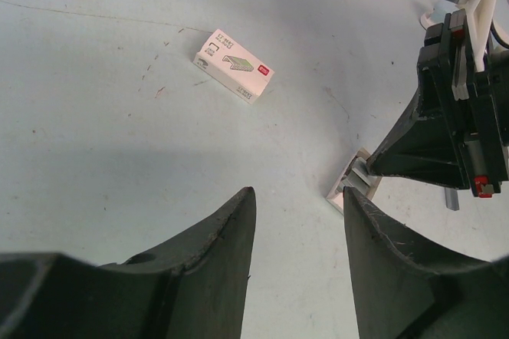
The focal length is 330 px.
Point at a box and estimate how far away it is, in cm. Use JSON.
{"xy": [224, 59], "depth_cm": 24.4}
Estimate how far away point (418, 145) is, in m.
0.23
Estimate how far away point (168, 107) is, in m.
0.23
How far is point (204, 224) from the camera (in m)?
0.10
